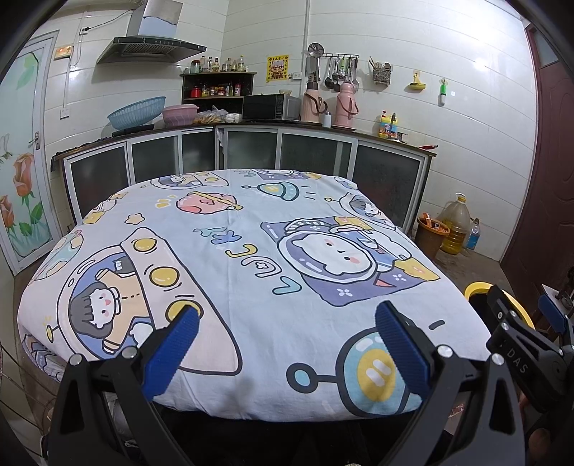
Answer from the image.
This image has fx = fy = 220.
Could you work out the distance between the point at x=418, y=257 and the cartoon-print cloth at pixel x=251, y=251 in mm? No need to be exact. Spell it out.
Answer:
three hundred thirty millimetres
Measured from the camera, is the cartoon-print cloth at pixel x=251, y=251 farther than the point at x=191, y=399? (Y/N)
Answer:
Y
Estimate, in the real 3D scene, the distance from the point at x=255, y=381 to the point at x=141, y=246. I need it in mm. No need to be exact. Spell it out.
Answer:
three hundred eight millimetres
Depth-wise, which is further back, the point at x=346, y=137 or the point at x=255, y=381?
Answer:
the point at x=346, y=137
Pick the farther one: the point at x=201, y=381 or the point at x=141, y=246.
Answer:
the point at x=141, y=246
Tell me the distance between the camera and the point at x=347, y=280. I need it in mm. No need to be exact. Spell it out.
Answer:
three hundred seventeen millimetres
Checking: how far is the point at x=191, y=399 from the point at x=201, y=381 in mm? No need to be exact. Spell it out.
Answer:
twenty-two millimetres
